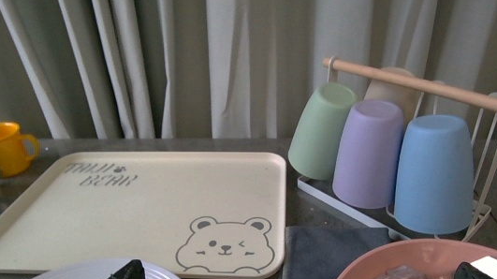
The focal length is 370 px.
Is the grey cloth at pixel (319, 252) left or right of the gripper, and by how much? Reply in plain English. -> The TCP must translate sideways to align with the grey cloth, by 5 cm right.
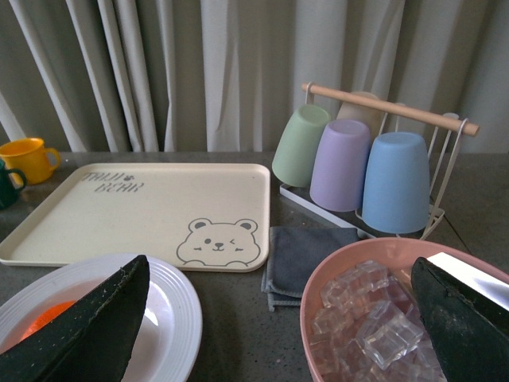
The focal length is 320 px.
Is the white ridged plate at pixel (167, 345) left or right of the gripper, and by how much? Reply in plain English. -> The TCP must translate sideways to align with the white ridged plate at pixel (167, 345), by 9 cm left.
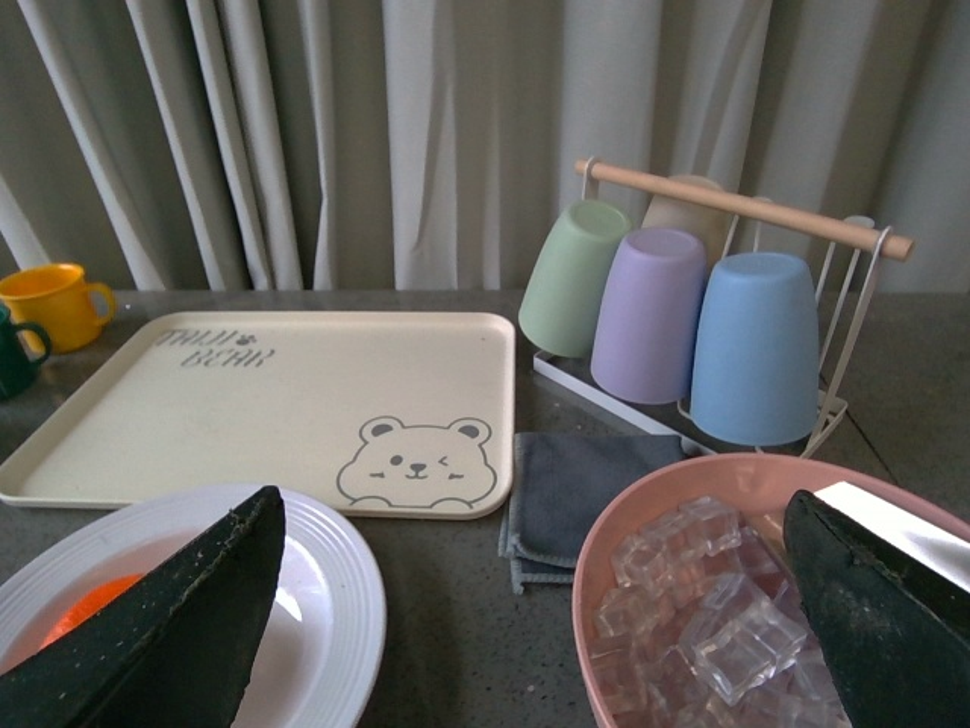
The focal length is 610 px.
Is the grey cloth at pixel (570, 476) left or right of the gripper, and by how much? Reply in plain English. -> The TCP must translate sideways to align with the grey cloth, by 5 cm right.
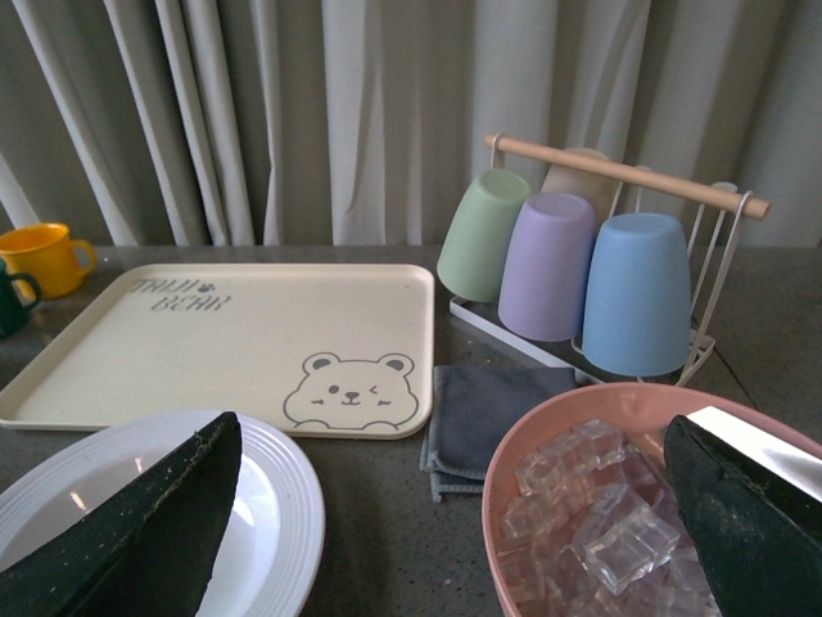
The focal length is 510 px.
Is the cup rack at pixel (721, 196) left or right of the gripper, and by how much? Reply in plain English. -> The TCP must translate sideways to align with the cup rack, by 22 cm right.
